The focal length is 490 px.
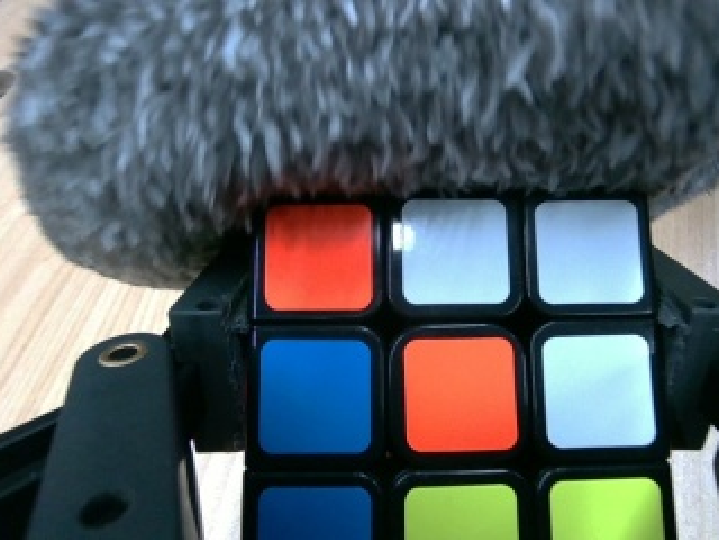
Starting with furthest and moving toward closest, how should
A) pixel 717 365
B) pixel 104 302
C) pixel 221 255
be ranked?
1. pixel 104 302
2. pixel 221 255
3. pixel 717 365

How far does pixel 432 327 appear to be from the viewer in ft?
0.239

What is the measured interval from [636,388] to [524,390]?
1.6 centimetres

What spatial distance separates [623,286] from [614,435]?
0.86 inches

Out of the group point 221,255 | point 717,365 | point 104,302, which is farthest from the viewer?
point 104,302

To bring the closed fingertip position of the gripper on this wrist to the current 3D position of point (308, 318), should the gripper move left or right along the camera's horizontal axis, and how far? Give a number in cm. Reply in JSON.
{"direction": "left", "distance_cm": 2.6}

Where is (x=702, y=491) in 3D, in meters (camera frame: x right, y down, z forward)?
(0.103, 0.067, 0.138)

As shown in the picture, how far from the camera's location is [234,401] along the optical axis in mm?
76

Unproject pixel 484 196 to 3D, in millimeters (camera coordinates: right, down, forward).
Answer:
(20, -11, 75)

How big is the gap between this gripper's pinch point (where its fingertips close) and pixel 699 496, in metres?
0.110

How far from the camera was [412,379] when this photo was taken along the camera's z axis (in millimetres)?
72

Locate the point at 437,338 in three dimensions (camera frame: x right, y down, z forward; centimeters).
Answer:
(1.2, 1.0, 7.2)

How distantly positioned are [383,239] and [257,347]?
0.082 feet

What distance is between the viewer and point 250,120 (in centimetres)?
8.0

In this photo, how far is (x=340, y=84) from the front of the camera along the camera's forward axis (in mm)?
76

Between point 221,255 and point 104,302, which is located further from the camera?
point 104,302

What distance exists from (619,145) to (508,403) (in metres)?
0.046

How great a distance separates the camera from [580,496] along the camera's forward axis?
0.066 metres

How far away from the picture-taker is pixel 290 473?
7.2 centimetres

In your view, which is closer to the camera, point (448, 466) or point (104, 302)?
point (448, 466)

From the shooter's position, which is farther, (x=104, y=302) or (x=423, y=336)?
(x=104, y=302)

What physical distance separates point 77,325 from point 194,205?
18.2 cm

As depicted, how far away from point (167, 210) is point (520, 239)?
6.1 centimetres

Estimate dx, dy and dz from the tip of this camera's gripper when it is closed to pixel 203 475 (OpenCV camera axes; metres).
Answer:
(-0.075, 0.073, 0.071)

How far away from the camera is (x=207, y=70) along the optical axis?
7.8cm

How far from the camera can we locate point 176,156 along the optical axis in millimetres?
83

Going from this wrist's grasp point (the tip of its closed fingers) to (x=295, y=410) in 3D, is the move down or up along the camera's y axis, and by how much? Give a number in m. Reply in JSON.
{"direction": "down", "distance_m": 0.019}
